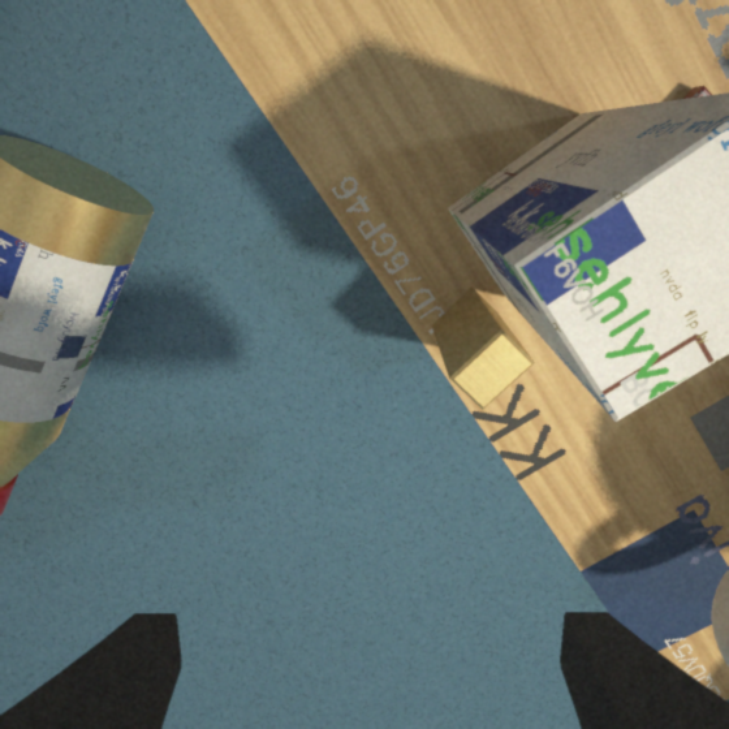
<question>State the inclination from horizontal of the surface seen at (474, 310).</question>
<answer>90 deg</answer>
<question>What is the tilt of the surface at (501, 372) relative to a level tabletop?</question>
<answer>0 deg</answer>
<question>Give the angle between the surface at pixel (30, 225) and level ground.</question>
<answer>6 deg</answer>
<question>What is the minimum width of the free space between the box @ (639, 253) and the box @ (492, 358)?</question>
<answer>0.5 cm</answer>
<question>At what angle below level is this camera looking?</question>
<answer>72 deg</answer>
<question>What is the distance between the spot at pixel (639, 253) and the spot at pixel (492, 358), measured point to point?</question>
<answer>5.9 cm</answer>
